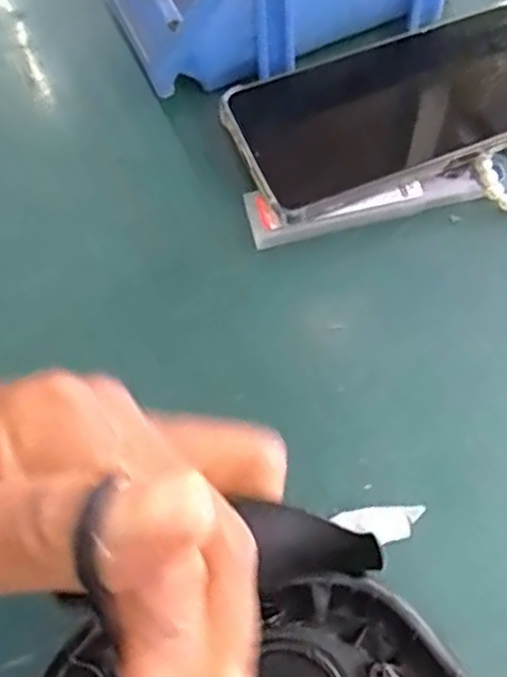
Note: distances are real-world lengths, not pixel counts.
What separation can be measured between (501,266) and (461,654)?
159 millimetres

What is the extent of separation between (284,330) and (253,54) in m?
0.139

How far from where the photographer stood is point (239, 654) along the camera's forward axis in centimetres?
15.4

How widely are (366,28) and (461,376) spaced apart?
19.5 cm

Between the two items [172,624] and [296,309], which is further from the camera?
[296,309]

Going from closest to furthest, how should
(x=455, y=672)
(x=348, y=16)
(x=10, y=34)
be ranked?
(x=455, y=672)
(x=348, y=16)
(x=10, y=34)

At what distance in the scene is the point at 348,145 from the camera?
17.06 inches

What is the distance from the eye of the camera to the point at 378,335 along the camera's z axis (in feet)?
1.027

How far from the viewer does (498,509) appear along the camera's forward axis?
0.286m

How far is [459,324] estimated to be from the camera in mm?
313

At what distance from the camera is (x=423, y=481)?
11.45 inches

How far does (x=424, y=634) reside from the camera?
8.89 inches

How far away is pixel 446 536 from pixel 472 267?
0.382ft

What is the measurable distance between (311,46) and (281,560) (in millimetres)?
274

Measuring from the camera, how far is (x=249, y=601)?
0.159m

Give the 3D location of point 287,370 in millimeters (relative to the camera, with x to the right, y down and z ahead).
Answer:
(15, 13, 315)

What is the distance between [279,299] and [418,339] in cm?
6.3

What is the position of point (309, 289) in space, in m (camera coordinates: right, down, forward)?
(0.025, -0.022, 0.325)

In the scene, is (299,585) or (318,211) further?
(318,211)

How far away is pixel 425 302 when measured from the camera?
31.7 centimetres

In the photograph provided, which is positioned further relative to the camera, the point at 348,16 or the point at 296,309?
the point at 348,16

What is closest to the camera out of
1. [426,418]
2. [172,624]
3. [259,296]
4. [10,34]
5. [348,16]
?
[172,624]

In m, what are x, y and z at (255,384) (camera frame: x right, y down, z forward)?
(0.001, 0.019, 0.318)
